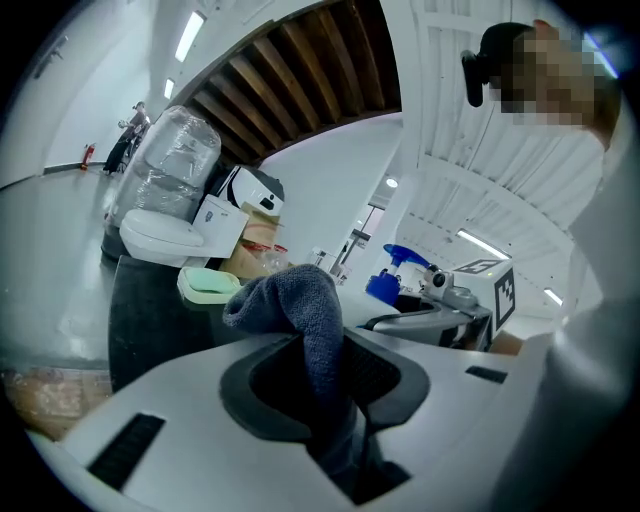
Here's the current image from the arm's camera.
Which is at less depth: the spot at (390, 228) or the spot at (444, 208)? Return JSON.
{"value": "spot at (390, 228)"}
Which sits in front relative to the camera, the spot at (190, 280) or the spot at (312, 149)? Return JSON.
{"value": "spot at (190, 280)"}
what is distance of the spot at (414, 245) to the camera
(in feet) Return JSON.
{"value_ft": 14}
